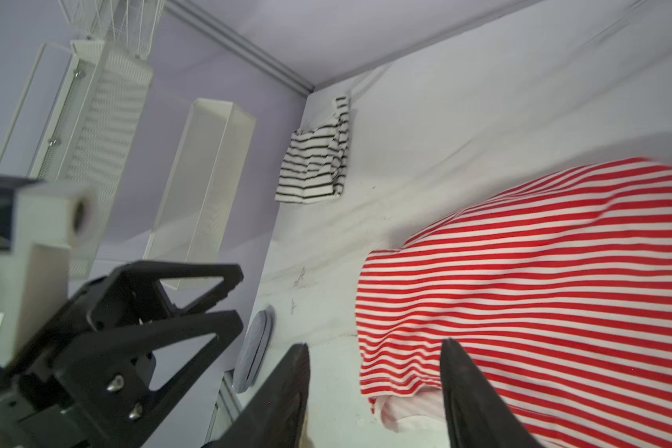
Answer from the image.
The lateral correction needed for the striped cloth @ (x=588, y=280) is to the right.
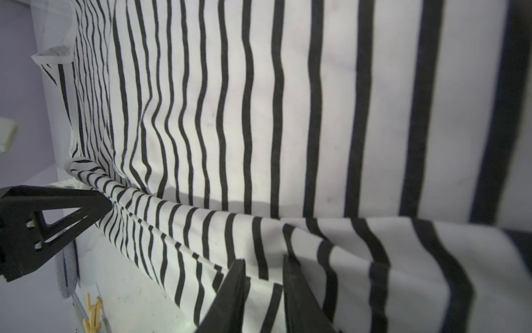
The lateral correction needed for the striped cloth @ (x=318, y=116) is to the right.
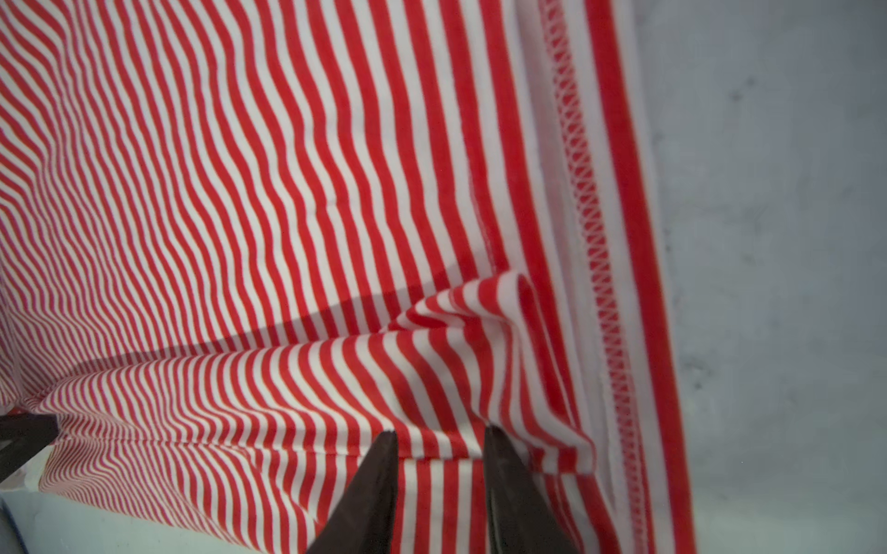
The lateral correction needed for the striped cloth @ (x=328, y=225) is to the left.
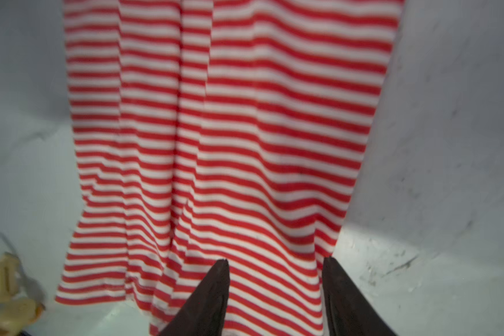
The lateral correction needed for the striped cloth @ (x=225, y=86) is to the left.
